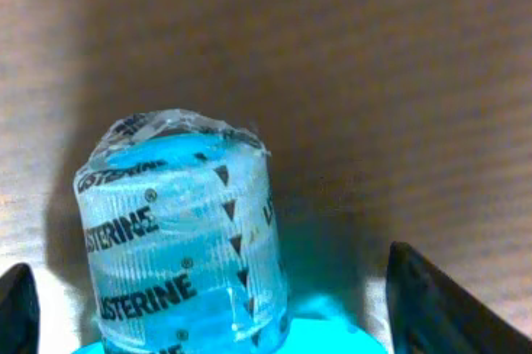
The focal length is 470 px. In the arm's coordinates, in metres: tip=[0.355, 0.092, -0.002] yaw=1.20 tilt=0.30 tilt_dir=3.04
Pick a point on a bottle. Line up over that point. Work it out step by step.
Bottle: pixel (210, 334)
Where the gripper would land: (197, 301)
Gap right in the picture ≈ 0.004 m
Gap up in the picture ≈ 0.006 m (as if seen from straight overhead; perspective puts the point's pixel below the landing spot)
Picture right, in the arm's axes = (cos(yaw), sin(yaw)) = (cos(1.20), sin(1.20)) = (0.362, 0.932)
Picture up, in the arm's axes = (-sin(yaw), cos(yaw)) = (-0.932, 0.362)
Move = gap right × picture right + gap up × picture up = 0.004 × (0.362, 0.932) + 0.006 × (-0.932, 0.362) = (-0.004, 0.006) m
Goal = tip + move = (0.355, 0.092) + (-0.004, 0.006) = (0.351, 0.098) m
Length of the move = √((-0.004)² + 0.006²) = 0.007 m
Lined up to begin with (within 0.02 m)? 0.007 < 0.02, so yes
